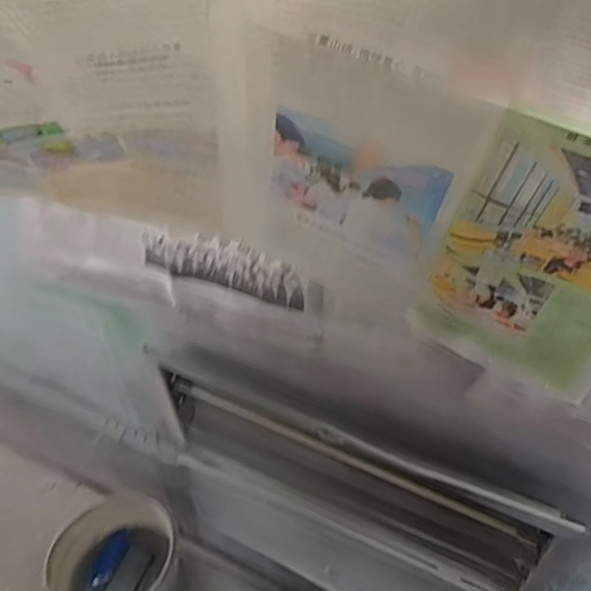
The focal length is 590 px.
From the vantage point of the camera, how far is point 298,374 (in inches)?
36.22

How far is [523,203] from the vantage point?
0.443 meters

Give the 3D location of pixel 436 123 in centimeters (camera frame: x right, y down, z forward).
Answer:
(10.3, -12.6, 42.0)

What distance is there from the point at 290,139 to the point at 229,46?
0.312 feet

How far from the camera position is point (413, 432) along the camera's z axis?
2.748 feet

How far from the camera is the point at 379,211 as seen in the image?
1.695ft

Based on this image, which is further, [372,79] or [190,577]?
[190,577]

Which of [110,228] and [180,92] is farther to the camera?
[110,228]

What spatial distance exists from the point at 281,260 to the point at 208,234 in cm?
9.7

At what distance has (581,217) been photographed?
438 mm

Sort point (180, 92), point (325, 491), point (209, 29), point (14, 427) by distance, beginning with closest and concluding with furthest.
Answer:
point (209, 29) < point (180, 92) < point (325, 491) < point (14, 427)

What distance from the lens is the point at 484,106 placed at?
392mm

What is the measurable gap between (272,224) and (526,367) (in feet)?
0.967

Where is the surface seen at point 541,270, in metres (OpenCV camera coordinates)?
(0.213, -0.022, 0.493)

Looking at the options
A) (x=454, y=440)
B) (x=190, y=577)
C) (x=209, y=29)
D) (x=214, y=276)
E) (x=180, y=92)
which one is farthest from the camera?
(x=190, y=577)

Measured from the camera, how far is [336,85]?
0.432 m

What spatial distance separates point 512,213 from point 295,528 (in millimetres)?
941

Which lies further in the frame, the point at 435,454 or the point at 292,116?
the point at 435,454

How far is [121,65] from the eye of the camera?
1.373ft

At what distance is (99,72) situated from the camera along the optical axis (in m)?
0.421

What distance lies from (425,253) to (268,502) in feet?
2.762

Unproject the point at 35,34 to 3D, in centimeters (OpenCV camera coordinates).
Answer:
(-15.1, -15.4, 36.2)

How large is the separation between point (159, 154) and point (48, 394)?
3.560 feet
